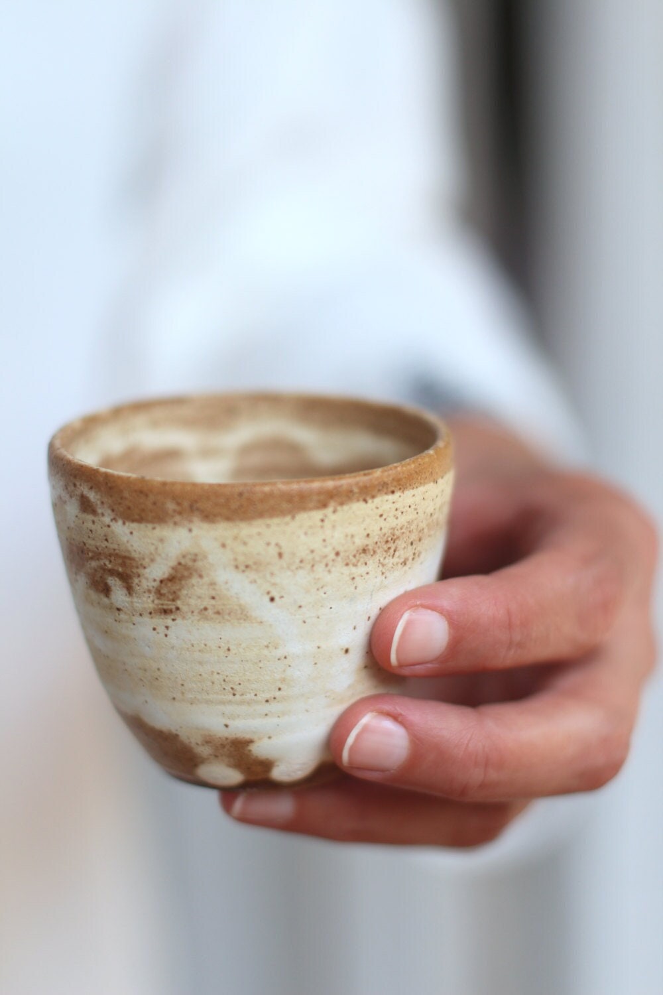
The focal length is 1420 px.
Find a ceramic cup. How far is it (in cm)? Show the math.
Pixel: (246, 567)
Edges: (150, 752), (332, 397)
Size in pixels = √((332 - 150)² + (752 - 397)²) = 399 px
True size ≈ 7.4 cm
Depth = focal length · true size / size in pixels = 1420 · 7.4 / 399 = 26.3 cm
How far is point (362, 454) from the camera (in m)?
0.319
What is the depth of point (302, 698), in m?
0.266
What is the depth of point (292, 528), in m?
0.250
